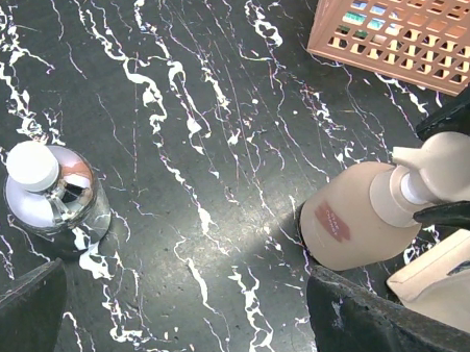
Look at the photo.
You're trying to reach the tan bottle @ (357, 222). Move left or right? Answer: Right
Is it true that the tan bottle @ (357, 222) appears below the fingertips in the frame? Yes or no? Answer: No
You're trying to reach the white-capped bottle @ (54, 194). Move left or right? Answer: Left
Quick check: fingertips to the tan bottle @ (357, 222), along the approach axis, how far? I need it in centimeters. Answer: 12.9cm
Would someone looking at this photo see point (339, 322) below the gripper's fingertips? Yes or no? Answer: Yes
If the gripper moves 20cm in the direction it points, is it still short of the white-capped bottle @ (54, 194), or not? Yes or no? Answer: No
